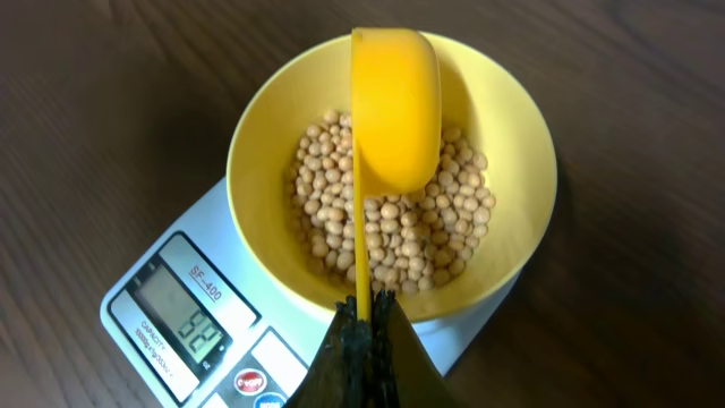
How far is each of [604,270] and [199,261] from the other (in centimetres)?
21.4

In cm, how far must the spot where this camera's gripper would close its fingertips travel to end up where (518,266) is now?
5.7

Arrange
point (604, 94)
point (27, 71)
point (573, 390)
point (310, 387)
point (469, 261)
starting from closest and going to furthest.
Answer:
point (310, 387) → point (469, 261) → point (573, 390) → point (604, 94) → point (27, 71)

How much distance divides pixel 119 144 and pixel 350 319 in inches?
9.27

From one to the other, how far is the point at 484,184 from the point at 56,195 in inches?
10.31

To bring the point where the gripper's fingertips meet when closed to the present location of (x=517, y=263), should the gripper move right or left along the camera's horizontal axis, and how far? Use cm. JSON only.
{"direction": "right", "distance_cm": 5.2}

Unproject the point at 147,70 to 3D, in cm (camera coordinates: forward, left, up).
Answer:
(27.0, 15.6, 9.7)

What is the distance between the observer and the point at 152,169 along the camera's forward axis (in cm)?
23.8

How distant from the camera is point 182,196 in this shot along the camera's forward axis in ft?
0.752

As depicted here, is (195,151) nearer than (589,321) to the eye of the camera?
No

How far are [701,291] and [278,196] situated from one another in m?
0.219

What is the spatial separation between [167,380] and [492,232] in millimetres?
166

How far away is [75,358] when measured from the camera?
7.74 inches

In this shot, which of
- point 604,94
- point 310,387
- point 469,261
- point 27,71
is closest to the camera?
point 310,387

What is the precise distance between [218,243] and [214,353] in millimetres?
54

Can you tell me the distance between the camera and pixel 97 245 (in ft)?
0.723

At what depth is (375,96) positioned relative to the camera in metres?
0.124

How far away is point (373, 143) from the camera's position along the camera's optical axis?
0.414ft

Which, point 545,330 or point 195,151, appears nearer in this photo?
point 545,330

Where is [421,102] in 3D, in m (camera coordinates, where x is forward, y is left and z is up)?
(0.124, -0.021, 0.033)

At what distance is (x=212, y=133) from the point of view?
0.246m

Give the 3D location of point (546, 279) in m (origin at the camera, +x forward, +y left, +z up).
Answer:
(0.195, -0.100, -0.041)

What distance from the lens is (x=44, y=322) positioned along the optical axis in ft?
0.673

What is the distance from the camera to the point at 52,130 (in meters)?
0.255

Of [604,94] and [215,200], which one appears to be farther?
[604,94]

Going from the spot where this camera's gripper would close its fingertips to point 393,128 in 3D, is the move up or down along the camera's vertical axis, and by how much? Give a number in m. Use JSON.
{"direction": "up", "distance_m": 0.060}

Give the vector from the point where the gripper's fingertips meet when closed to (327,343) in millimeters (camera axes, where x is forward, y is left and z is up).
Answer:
(-17, 6, 5)
